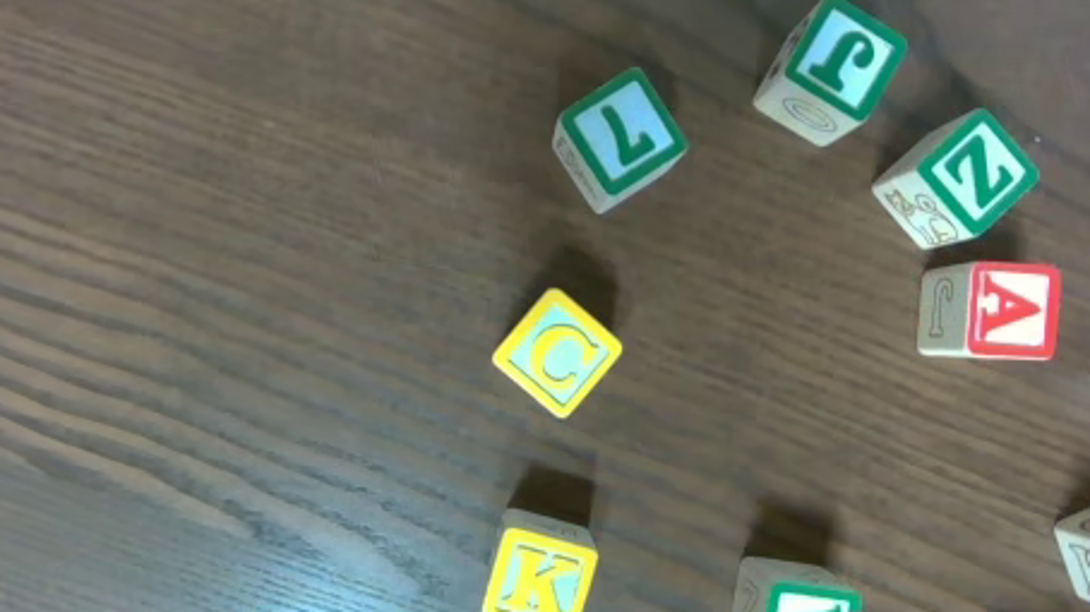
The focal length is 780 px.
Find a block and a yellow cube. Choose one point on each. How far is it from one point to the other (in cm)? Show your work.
Block: pixel (843, 49), depth ≈ 23.9 cm
Yellow cube: pixel (555, 356), depth ≈ 23.9 cm
Offset across the image ≈ 13.0 cm
Depth offset = 23.9 - 23.9 = 0.0 cm
Straight-line distance = √(offset across the image² + depth offset²) = √(13.0² + 0.0²) = 13.0 cm
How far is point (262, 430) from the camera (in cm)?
26.6
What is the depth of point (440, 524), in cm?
27.0
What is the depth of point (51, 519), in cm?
26.4
